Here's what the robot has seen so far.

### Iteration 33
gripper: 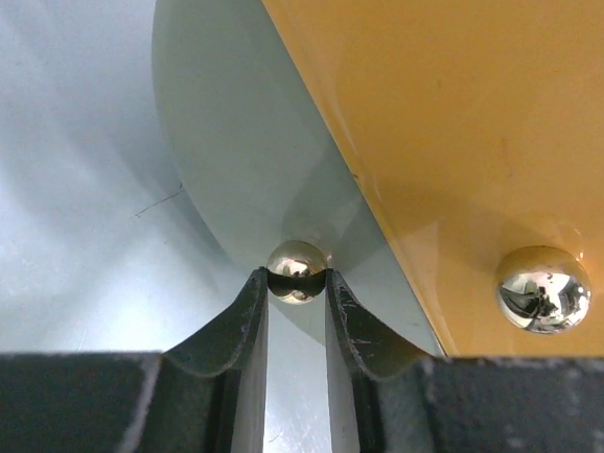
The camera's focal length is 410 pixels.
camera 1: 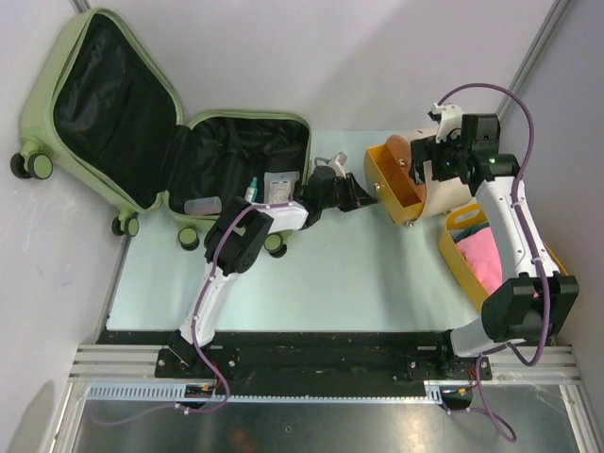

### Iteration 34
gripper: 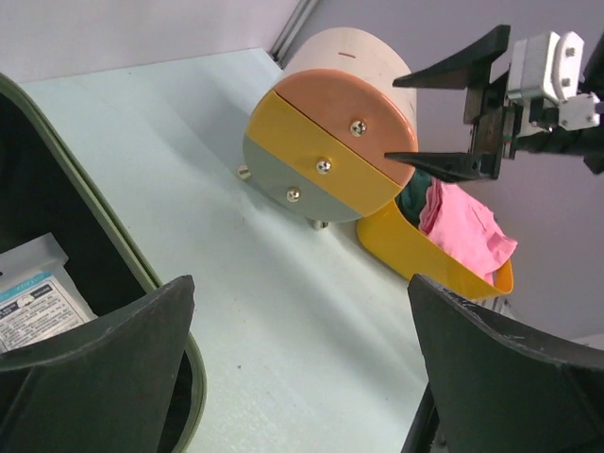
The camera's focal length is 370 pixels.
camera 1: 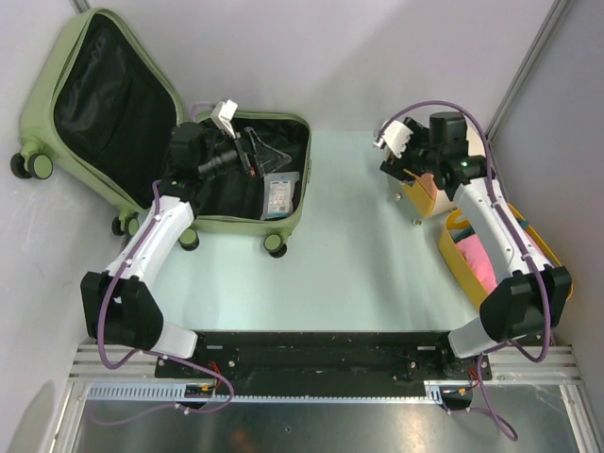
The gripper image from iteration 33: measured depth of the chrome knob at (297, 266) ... 141 mm
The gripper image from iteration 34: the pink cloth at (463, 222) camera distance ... 662 mm
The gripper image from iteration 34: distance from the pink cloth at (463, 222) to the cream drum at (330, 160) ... 308 mm
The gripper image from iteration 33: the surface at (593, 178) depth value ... 94 mm
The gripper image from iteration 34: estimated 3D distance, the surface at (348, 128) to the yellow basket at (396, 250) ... 262 mm
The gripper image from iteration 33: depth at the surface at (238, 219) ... 157 mm
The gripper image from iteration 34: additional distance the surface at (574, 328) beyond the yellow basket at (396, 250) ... 172 mm
